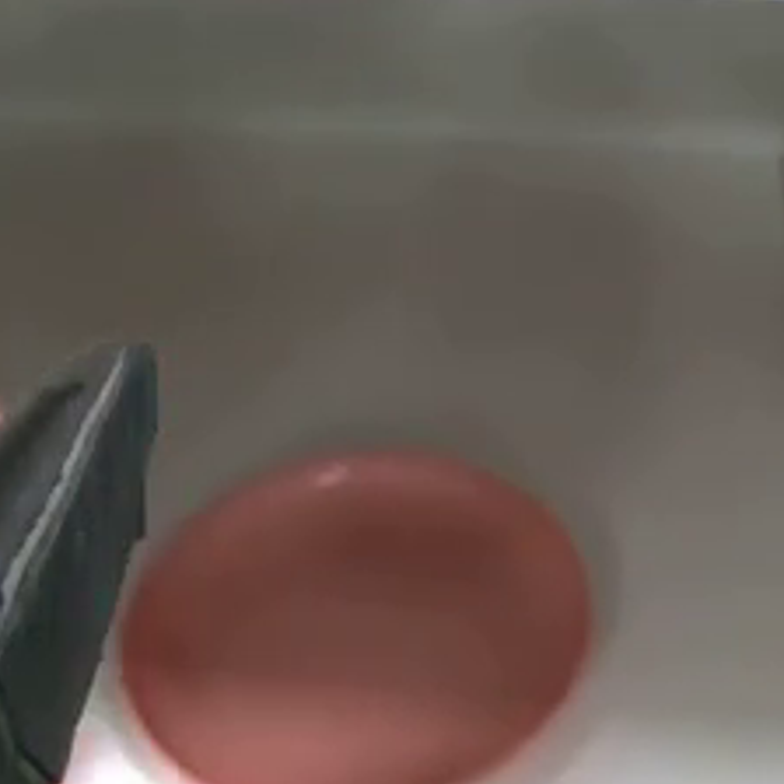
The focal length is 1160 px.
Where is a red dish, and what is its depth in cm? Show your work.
Pixel: (362, 603)
Edges: (151, 737), (561, 532)
Size in pixels = sqrt((561 - 151)^2 + (737 - 532)^2) = 458 px
True size: about 16.5 cm
Distance = focal length * true size / size in pixels = 1160 * 16.5 / 458 = 41.8 cm
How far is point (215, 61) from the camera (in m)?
0.66
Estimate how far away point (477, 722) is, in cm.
39.2
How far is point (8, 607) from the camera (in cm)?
8.9
